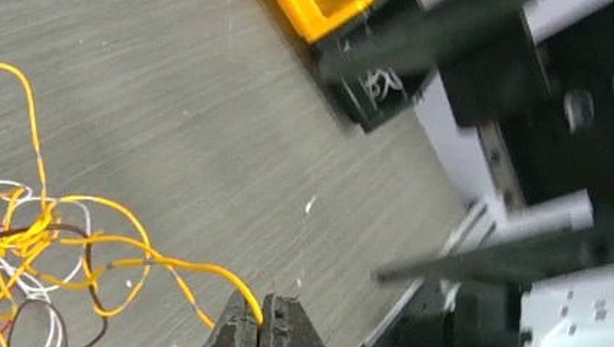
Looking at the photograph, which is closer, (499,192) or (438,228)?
(499,192)

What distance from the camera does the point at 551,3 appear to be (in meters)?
0.784

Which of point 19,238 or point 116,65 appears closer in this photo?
point 19,238

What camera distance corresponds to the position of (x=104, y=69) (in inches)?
20.56

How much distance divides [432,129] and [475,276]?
2.101 feet

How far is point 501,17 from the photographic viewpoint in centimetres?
26.6

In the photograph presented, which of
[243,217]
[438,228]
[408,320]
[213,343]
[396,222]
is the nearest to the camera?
[213,343]

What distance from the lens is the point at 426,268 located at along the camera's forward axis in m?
0.245

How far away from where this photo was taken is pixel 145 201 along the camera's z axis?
509mm

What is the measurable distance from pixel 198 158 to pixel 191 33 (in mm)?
130

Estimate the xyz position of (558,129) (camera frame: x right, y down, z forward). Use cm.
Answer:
(10.8, -1.8, 27.5)

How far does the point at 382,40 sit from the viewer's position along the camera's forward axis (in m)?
0.261

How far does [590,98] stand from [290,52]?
479mm

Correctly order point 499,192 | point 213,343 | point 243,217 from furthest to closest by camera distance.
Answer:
point 243,217 → point 499,192 → point 213,343

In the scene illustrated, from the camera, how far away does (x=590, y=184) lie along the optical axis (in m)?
0.262

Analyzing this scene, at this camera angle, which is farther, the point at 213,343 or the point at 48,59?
the point at 48,59

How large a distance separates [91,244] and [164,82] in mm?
174

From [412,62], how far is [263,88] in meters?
0.388

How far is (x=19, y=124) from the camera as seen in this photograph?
452 millimetres

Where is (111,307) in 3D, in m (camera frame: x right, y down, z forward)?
(-0.148, 0.101, 0.455)

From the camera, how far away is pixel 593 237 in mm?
238

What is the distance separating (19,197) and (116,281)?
95 mm

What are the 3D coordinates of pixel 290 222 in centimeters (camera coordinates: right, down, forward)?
(-1.8, 5.1, 62.4)
